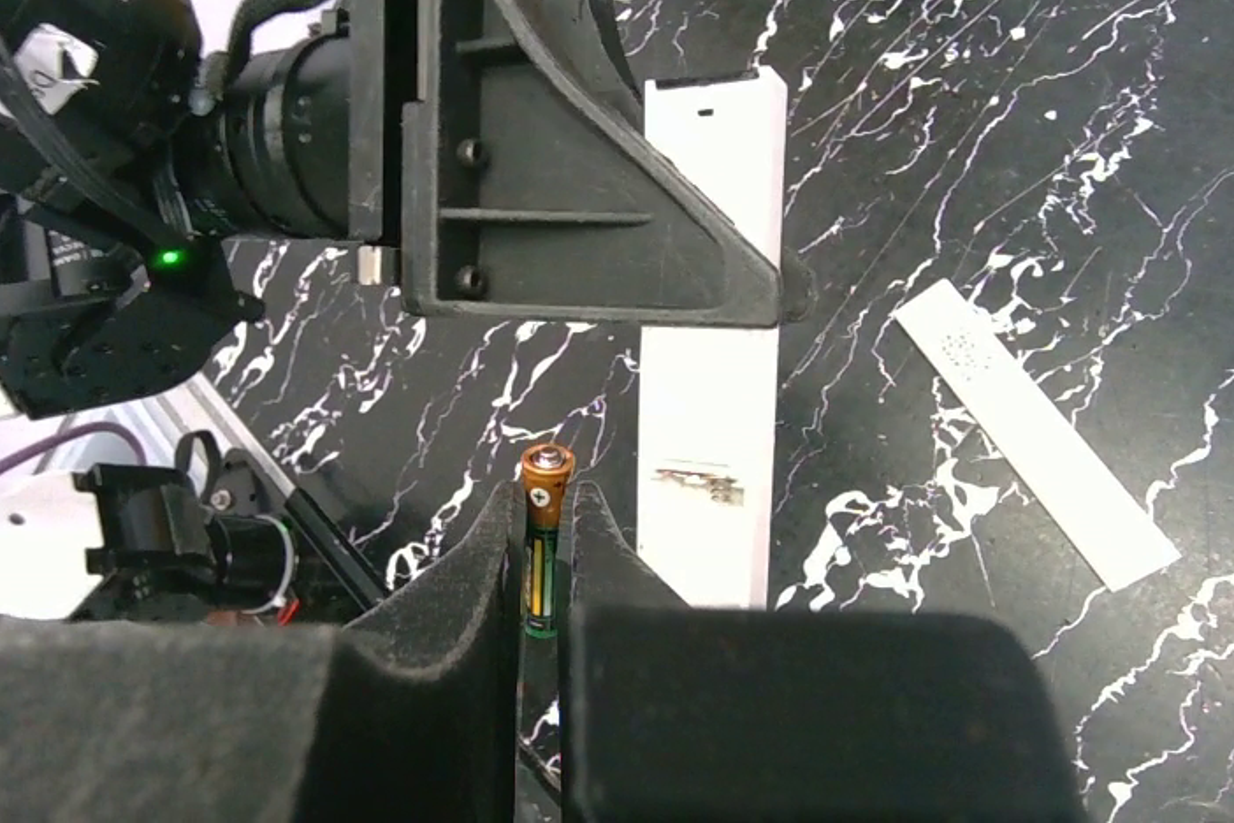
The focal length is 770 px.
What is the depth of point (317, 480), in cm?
53.1
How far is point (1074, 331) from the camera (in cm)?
33.4
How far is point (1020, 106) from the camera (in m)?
0.36
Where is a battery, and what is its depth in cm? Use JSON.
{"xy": [547, 463], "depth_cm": 14.5}
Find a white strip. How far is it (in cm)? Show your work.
Location: (1106, 524)
Endpoints: (922, 294), (1147, 575)
Apparent size = √((1147 − 922)² + (575 − 294)²) = 360 px
Physical size ≈ 15.0 cm
Depth = focal length × physical size / apparent size = 770 × 15.0 / 360 = 32.1 cm
